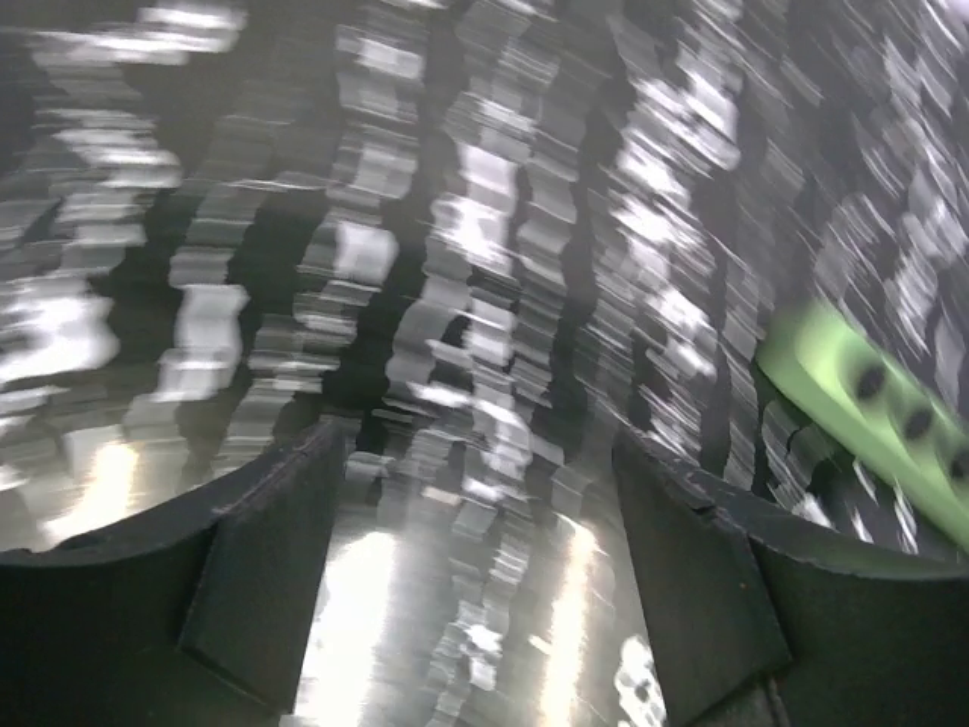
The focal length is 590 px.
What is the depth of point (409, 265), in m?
0.287
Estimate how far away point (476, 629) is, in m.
0.278
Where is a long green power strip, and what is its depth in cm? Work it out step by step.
Location: (819, 362)
Opposite edges: (854, 454), (916, 382)
Size in pixels = √((916 - 854)² + (454 - 382)²) = 95 px
Real size ≈ 5.6 cm
Distance from the camera = focal length × real size / size in pixels = 590 × 5.6 / 95 = 34.8 cm
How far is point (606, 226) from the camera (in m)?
0.328
